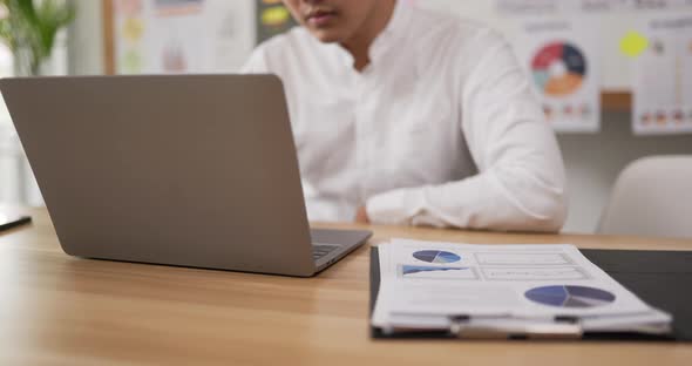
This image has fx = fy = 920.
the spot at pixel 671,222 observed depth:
1.20 m.
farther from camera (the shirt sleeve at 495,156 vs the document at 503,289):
The shirt sleeve.
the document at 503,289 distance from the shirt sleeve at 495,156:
0.48 m.
